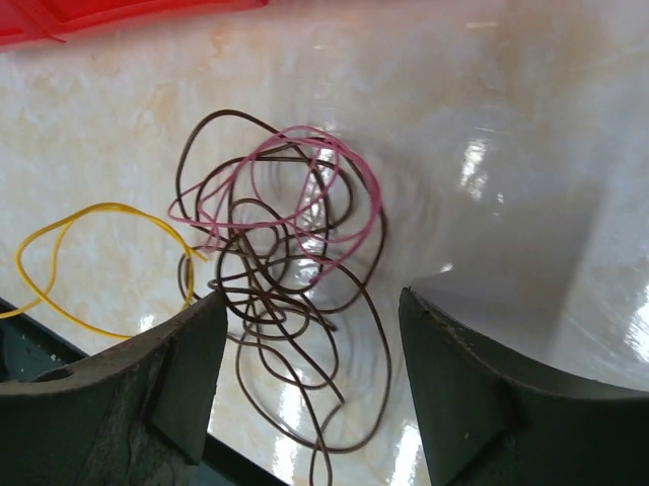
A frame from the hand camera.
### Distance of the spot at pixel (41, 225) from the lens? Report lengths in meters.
0.281

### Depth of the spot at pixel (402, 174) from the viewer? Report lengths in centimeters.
14.4

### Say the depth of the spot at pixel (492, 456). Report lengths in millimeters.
72

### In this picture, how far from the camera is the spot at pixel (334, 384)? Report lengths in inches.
6.9

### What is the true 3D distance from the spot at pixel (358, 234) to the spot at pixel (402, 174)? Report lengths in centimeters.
2.9

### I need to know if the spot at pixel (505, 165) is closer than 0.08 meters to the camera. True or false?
False

